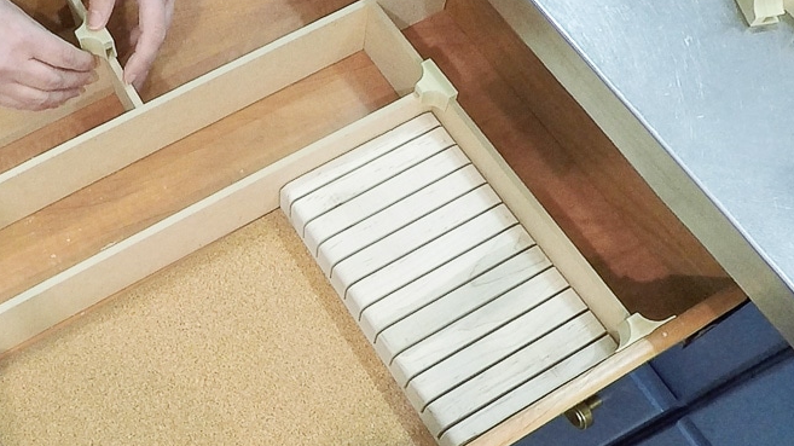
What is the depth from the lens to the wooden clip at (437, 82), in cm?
75.3
